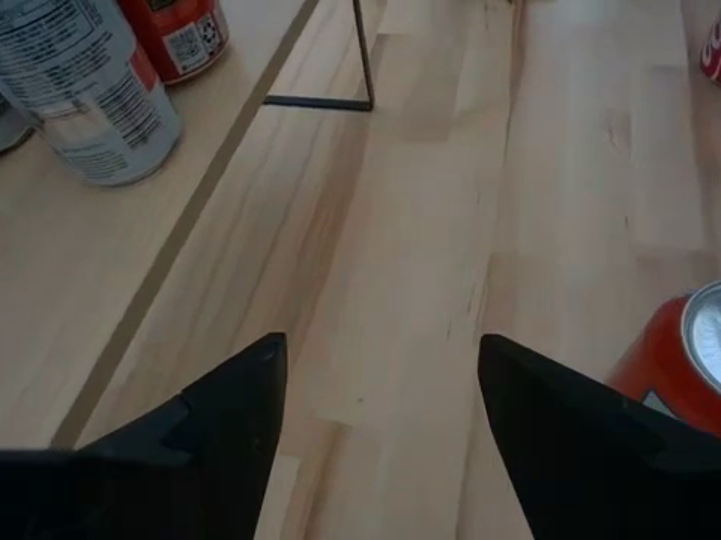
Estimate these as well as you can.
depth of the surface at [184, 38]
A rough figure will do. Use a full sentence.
The surface at [184, 38] is at a depth of 9 in.
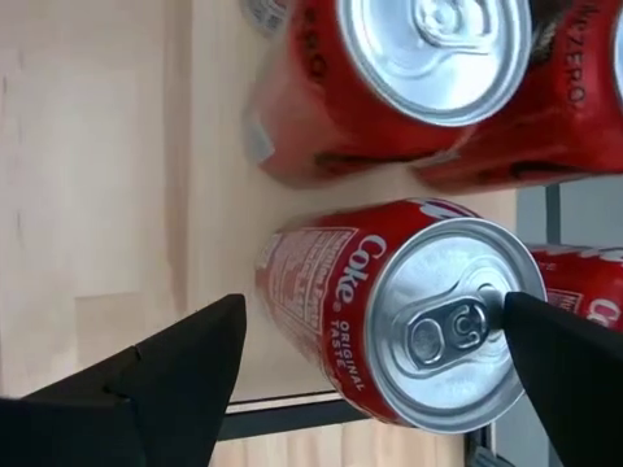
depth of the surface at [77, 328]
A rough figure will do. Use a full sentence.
The surface at [77, 328] is at a depth of 13 in.
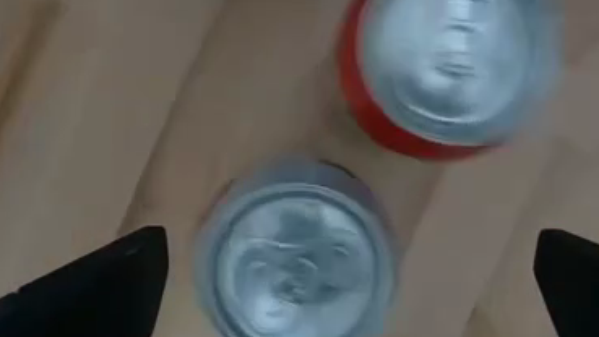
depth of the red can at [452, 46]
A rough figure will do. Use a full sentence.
The red can at [452, 46] is at a depth of 6 in.
